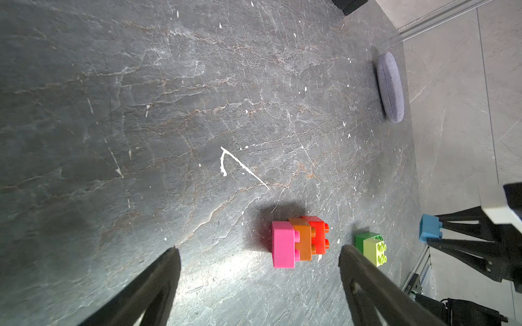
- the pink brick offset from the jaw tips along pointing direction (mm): 55
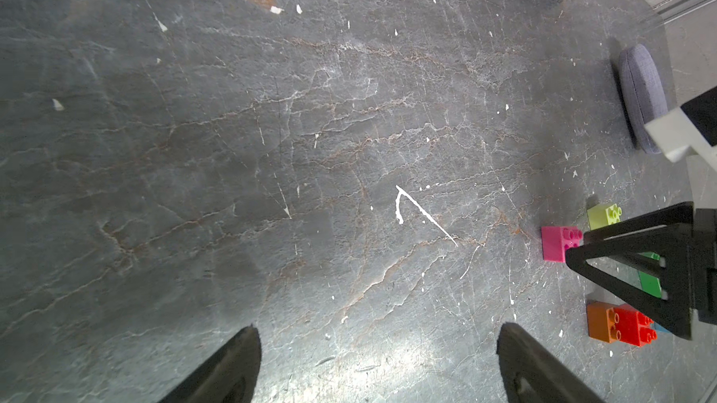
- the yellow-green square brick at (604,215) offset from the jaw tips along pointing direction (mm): 201
